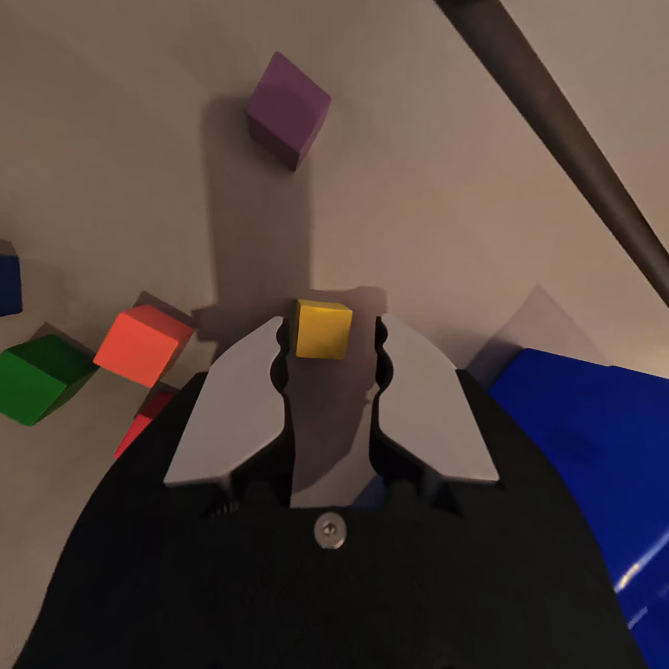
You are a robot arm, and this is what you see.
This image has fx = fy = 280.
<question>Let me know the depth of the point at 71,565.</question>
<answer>4.9 centimeters</answer>
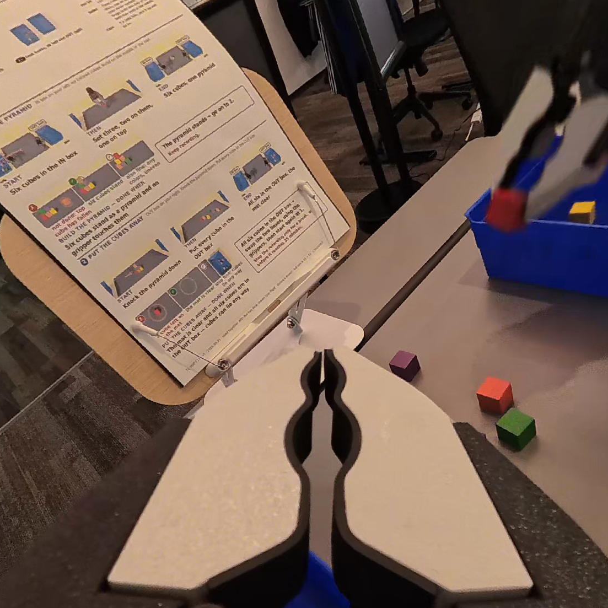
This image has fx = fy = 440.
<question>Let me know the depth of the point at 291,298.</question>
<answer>51.8 centimeters</answer>
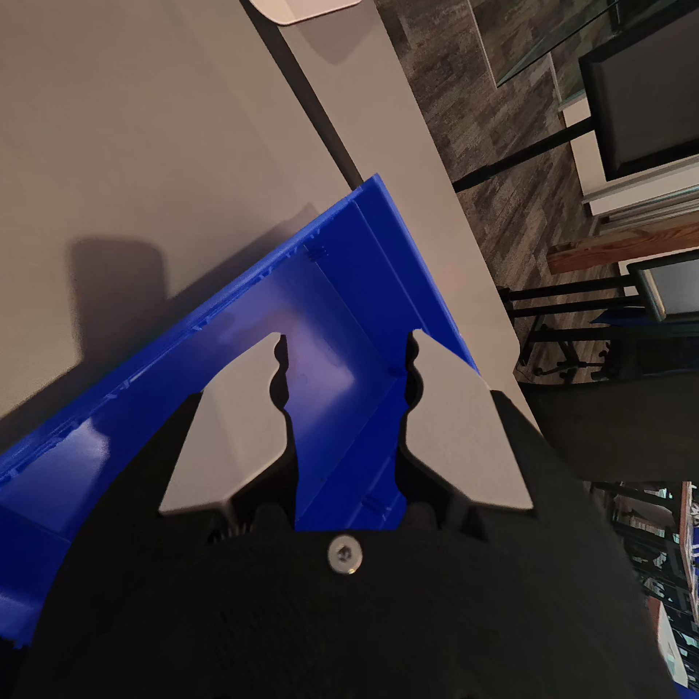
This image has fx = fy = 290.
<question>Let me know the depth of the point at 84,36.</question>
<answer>18.1 centimeters</answer>
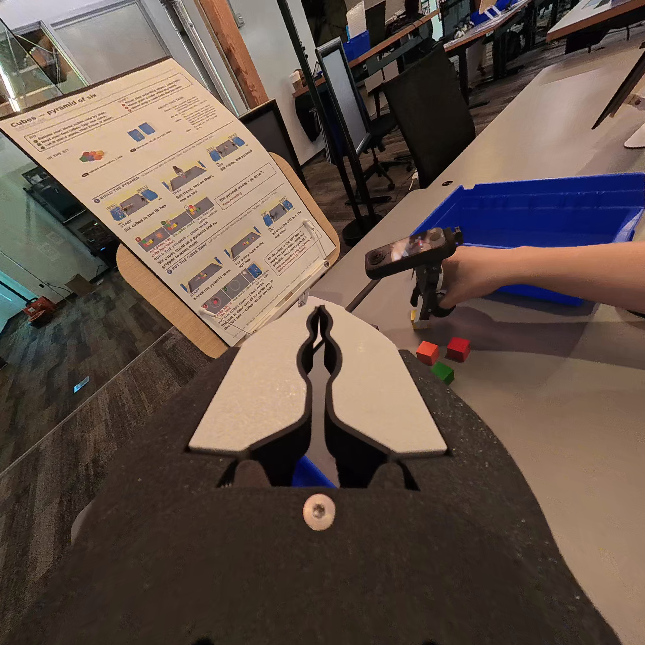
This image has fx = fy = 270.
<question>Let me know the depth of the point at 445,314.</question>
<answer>42.4 centimeters</answer>
